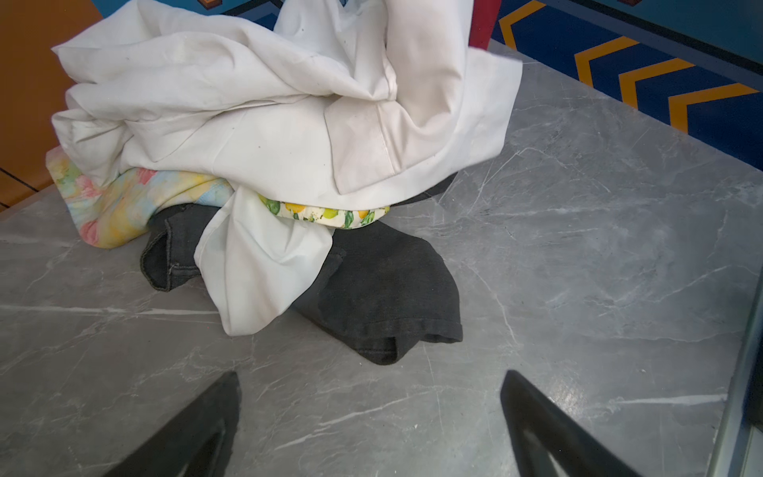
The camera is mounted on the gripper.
Q: Robot self-check: advance 50 centimetres in gripper direction; still short of the rumpled white sheet at column 247, row 103?
[a] Yes [b] No
A: b
Q: Quick one: lateral offset from the jaws to the rumpled white sheet at column 247, row 103?
[a] left: 11.6 centimetres [b] right: 11.6 centimetres
A: a
Q: Is moving up or moving down in the wrist cam view what aims the gripper at the rumpled white sheet at column 247, row 103?
[a] down [b] up
A: b
